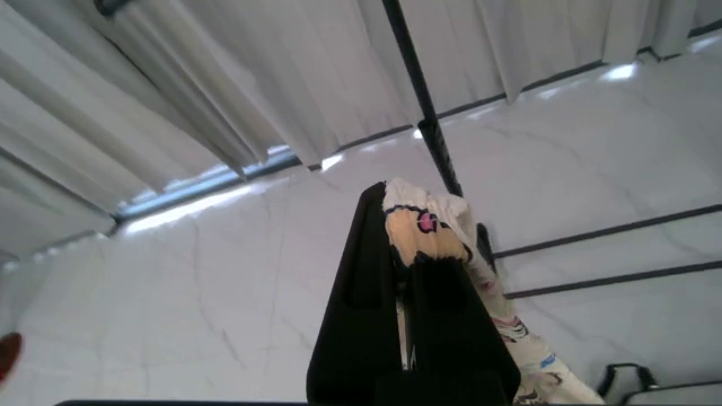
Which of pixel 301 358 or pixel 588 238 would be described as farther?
pixel 301 358

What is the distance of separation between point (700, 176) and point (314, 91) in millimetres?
1369

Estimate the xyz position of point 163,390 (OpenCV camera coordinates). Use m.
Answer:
(-0.799, 0.754, 1.466)

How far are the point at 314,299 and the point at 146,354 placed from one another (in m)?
0.846

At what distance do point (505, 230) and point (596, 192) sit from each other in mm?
314

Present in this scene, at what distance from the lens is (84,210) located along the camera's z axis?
6.729ft

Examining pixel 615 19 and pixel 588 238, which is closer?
pixel 588 238

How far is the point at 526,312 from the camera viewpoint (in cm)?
109.8

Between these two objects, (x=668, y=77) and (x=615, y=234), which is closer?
(x=615, y=234)

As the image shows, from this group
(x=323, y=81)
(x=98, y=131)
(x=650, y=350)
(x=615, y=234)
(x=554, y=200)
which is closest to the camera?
(x=650, y=350)

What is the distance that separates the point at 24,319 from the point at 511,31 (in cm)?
294.5

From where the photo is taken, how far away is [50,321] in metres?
1.999

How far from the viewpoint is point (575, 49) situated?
4.674 feet

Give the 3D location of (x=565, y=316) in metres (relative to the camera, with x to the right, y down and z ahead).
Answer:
(0.595, 0.323, 1.054)

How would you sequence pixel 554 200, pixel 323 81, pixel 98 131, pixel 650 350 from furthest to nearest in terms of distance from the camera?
1. pixel 98 131
2. pixel 323 81
3. pixel 554 200
4. pixel 650 350

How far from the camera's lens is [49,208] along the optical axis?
1998 mm

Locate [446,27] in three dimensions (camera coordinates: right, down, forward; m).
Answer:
(0.322, -0.665, 1.362)

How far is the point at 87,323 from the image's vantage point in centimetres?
187.2

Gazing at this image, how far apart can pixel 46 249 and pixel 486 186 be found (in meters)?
2.763

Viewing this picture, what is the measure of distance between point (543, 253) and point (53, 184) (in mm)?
2360

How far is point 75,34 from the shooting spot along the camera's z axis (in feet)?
4.022

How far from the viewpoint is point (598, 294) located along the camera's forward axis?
1049mm

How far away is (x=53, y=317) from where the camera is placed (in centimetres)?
200.9
